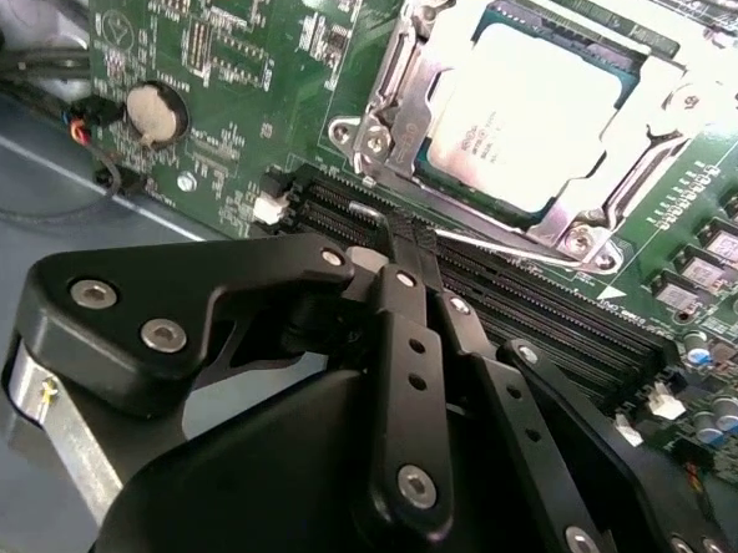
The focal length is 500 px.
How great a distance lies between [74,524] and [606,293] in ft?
0.541

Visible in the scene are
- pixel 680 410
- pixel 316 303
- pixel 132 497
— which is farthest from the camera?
pixel 680 410

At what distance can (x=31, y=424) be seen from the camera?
0.075 metres

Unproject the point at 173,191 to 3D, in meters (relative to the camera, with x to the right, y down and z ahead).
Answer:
(-0.078, -0.034, 0.197)

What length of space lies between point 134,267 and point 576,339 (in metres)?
0.149

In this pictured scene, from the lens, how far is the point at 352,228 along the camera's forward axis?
0.577 ft

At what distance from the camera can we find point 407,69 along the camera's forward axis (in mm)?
138

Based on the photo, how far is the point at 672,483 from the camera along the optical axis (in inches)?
3.57

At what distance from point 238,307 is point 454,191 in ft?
0.291

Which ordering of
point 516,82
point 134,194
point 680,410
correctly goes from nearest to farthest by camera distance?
point 516,82
point 680,410
point 134,194

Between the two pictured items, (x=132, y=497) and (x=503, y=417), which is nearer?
(x=132, y=497)

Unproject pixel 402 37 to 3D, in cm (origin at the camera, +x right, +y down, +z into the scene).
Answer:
(0.9, -6.5, 13.4)

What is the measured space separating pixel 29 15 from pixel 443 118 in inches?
6.77

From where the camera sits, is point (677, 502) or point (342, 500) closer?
point (342, 500)

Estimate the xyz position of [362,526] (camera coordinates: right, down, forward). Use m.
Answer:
(-0.001, 0.031, 0.061)

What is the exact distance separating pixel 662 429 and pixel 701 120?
0.393 feet

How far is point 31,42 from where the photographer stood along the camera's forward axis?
0.198 metres

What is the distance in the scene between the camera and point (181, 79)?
0.168m

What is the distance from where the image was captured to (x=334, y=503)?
63 millimetres

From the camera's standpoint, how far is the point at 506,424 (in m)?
0.083

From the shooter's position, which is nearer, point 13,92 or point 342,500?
point 342,500

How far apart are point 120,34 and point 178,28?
2.4 centimetres

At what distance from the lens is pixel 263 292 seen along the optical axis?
9.4cm
